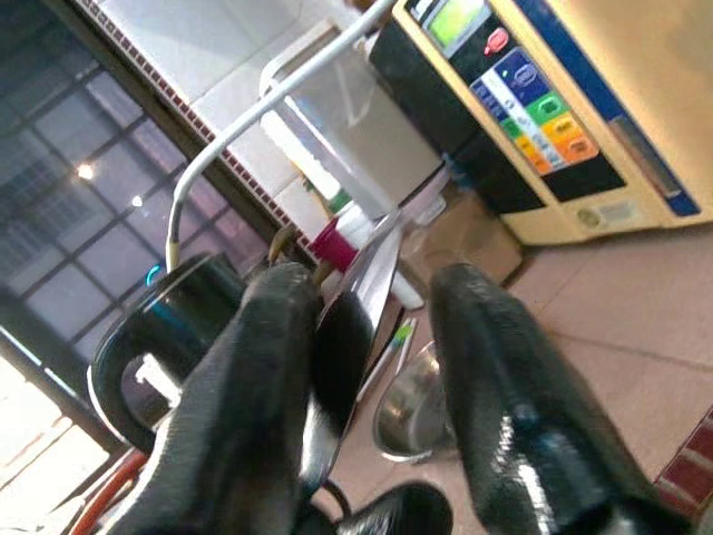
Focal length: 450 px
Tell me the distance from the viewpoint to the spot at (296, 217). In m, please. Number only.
0.909

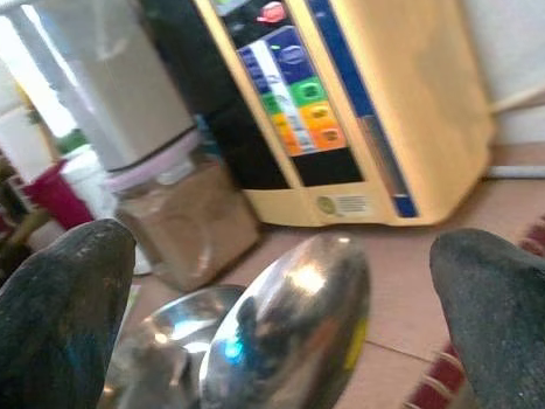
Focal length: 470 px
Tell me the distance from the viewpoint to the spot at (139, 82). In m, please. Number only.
0.454

